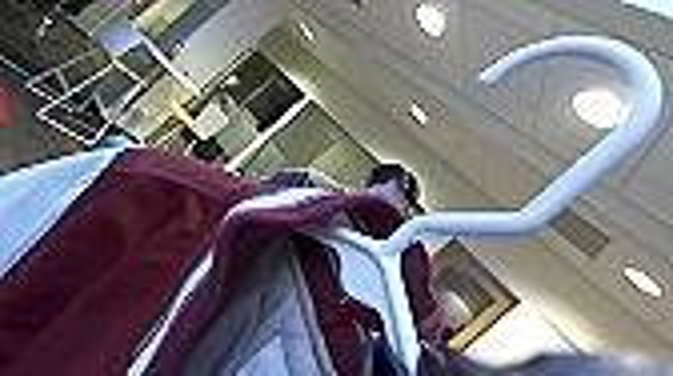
- Estimate, in the real 3D scene, the distance from the spot at pixel <522, 42> to the spot at pixel <122, 42>.
- 10.1 feet
- quick q: the spot at pixel <522, 42> under 10 feet from the cam?
- yes
- Depth reading at the spot at pixel <122, 42>?
- 10.0 feet
